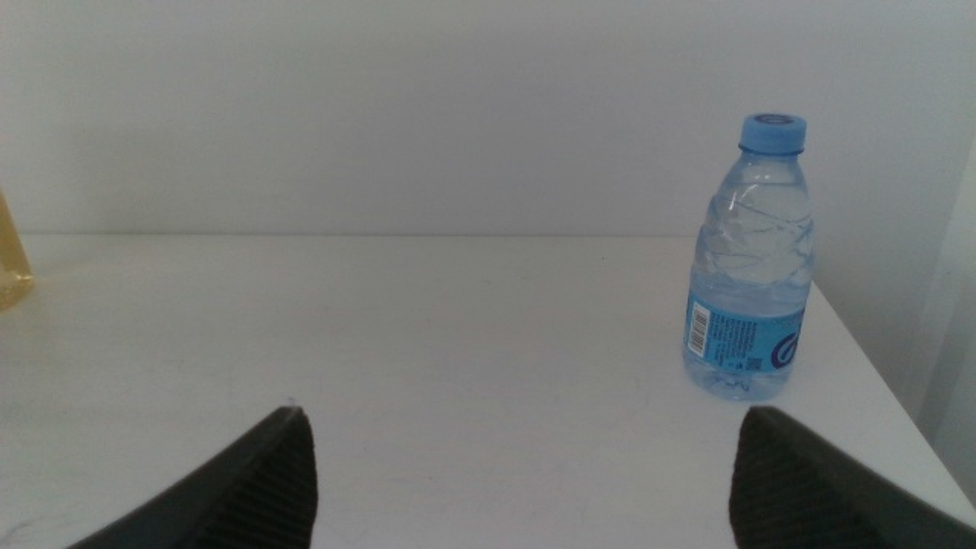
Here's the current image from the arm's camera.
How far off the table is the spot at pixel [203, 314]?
0 millimetres

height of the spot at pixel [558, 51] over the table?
169 millimetres

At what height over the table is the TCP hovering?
182 millimetres

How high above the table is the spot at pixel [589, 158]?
76 millimetres

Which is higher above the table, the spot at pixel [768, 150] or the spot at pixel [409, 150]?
the spot at pixel [768, 150]

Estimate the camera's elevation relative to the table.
264 millimetres

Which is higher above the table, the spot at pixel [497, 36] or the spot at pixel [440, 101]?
the spot at pixel [497, 36]

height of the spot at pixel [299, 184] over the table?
47 millimetres

